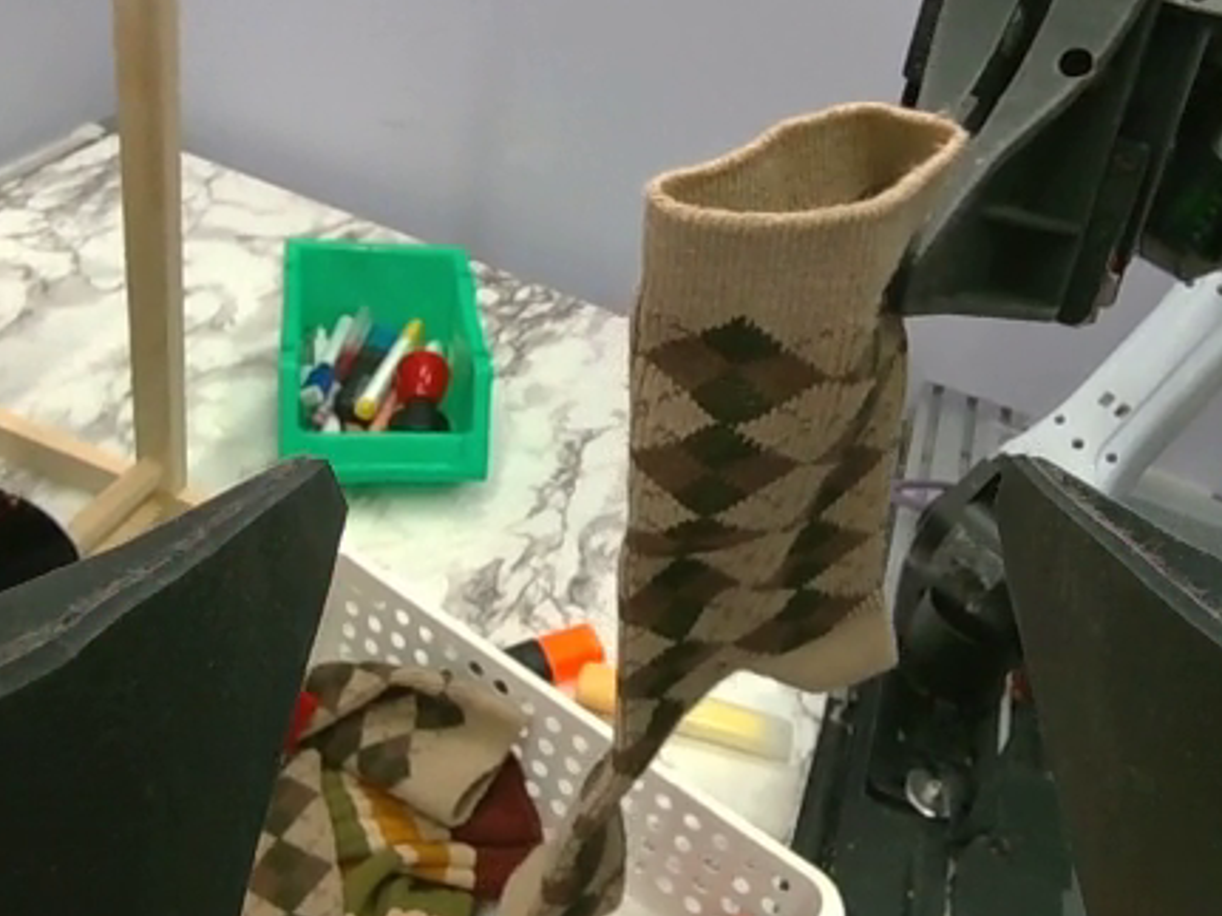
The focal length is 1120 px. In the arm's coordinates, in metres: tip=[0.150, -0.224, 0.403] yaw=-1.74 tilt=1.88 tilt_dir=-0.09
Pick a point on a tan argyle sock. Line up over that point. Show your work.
Tan argyle sock: at (769, 344)
Where the gripper would land: below the image
Gap right in the image ≈ 0.019 m
Gap up in the image ≈ 0.056 m
Image right, in the arm's axes = (cos(yaw), sin(yaw)) = (cos(-1.74), sin(-1.74)) = (-0.168, -0.986)
Image up, in the arm's axes = (-sin(yaw), cos(yaw)) = (0.986, -0.168)
Move = gap right * image right + gap up * image up = 0.019 * (-0.168, -0.986) + 0.056 * (0.986, -0.168) = (0.052, -0.028) m
Goal = tip + move = (0.150, -0.224) + (0.052, -0.028) = (0.202, -0.252) m
Length of the move = sqrt(0.052^2 + (-0.028)^2) = 0.059 m
Lined up before moving (within 0.02 m)? 0.059 >= 0.02, so no
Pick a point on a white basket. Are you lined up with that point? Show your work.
White basket: at (704, 869)
Where the gripper would land: below the image
Gap right in the image ≈ 0.087 m
Gap up in the image ≈ 0.170 m
Image right, in the arm's axes = (cos(yaw), sin(yaw)) = (cos(-1.74), sin(-1.74)) = (-0.168, -0.986)
Image up, in the arm's axes = (-sin(yaw), cos(yaw)) = (0.986, -0.168)
Move = gap right * image right + gap up * image up = 0.087 * (-0.168, -0.986) + 0.170 * (0.986, -0.168) = (0.153, -0.114) m
Goal = tip + move = (0.150, -0.224) + (0.153, -0.114) = (0.303, -0.338) m
Length of the move = sqrt(0.153^2 + (-0.114)^2) = 0.191 m
Lined up (within 0.02 m)? 0.191 >= 0.02, so no
